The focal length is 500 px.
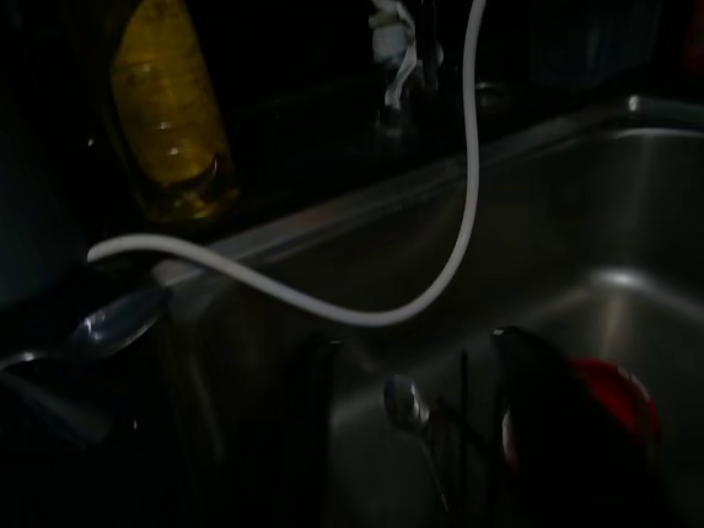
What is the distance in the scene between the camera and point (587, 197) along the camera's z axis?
21.04 inches

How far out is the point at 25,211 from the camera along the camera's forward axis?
33.1 centimetres

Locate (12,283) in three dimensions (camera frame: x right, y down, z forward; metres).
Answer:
(-0.221, 0.013, 0.331)

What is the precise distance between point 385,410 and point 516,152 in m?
0.28

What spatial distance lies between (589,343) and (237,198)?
1.299ft

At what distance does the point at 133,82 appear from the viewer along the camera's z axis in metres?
0.37

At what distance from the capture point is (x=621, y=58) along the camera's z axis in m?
0.54

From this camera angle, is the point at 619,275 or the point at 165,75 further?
the point at 619,275

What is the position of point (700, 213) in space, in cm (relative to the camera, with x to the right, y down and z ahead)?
(35.3, -5.2, 49.4)

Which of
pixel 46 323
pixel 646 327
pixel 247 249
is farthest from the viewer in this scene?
pixel 646 327

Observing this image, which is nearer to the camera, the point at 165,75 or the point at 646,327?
the point at 165,75

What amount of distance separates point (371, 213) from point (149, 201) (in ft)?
0.60

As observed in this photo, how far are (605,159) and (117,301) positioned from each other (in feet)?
1.57

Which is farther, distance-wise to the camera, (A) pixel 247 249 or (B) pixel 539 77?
(B) pixel 539 77

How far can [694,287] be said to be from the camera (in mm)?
520

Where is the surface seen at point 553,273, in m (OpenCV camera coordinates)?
(0.233, 0.011, 0.570)

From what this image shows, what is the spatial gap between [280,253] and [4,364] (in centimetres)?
19.7

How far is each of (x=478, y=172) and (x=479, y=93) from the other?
0.376 feet

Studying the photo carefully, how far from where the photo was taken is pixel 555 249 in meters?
0.55

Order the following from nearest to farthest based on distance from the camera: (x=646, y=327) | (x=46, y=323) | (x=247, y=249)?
1. (x=46, y=323)
2. (x=247, y=249)
3. (x=646, y=327)

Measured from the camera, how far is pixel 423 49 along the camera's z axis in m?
0.42

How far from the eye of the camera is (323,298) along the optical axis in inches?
17.32

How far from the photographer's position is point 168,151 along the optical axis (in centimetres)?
39.9
